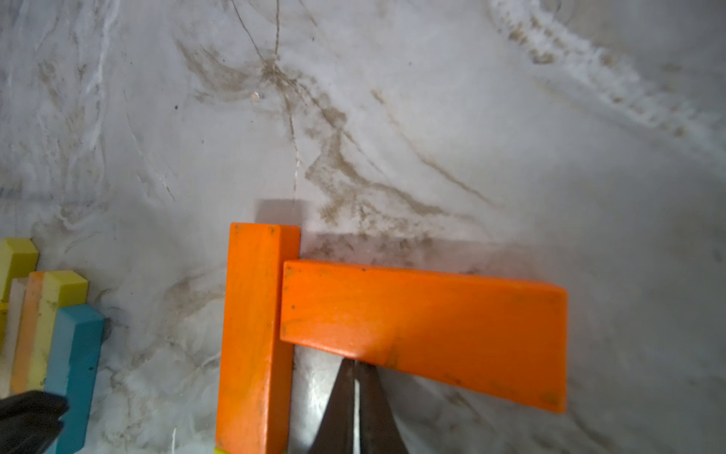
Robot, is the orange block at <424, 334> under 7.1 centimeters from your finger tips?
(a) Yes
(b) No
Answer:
a
